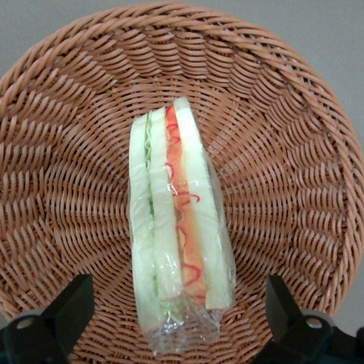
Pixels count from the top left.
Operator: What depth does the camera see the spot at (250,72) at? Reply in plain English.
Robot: The spot at (250,72) has a depth from the camera of 8.2 in.
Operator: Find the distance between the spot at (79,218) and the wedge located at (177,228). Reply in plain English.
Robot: The distance separating the spot at (79,218) and the wedge located at (177,228) is roughly 5.4 in.
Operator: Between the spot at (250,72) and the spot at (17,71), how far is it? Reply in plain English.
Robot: The actual distance between the spot at (17,71) and the spot at (250,72) is close to 6.2 in.
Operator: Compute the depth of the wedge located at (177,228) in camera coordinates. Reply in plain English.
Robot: Measured from the camera, the wedge located at (177,228) is 6.2 in away.
